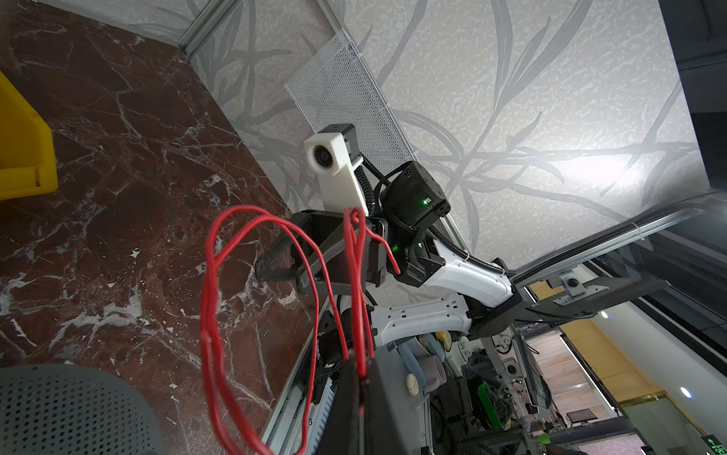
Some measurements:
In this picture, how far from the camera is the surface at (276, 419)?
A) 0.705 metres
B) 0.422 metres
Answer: B
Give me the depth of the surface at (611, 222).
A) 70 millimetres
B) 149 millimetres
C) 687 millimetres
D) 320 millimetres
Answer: C
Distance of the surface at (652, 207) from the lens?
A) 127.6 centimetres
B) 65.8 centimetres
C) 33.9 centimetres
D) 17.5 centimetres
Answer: B
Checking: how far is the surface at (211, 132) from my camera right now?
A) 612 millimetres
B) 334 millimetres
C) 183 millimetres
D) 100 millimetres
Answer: A
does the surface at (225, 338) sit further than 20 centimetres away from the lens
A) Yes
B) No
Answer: A
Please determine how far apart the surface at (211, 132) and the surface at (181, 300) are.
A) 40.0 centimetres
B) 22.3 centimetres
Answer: A
